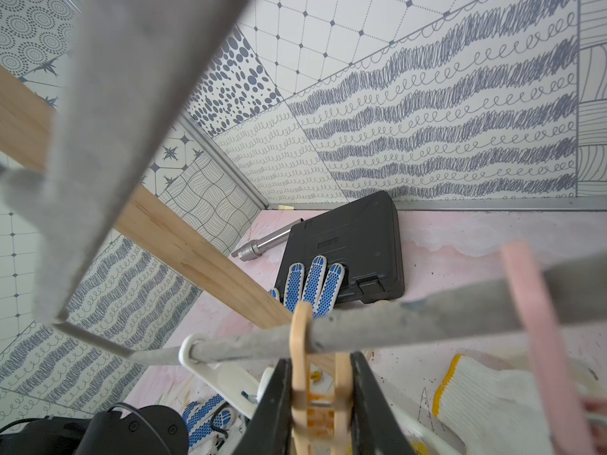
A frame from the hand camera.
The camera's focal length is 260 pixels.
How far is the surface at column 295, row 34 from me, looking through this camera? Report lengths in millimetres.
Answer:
approximately 388 mm
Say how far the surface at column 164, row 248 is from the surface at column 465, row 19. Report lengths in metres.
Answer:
approximately 0.36 m
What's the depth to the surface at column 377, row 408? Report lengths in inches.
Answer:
approximately 3 in
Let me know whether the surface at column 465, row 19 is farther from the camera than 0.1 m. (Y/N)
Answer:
Y
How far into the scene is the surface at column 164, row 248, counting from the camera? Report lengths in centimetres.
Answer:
approximately 17 cm
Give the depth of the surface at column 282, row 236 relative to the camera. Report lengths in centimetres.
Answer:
approximately 66 cm
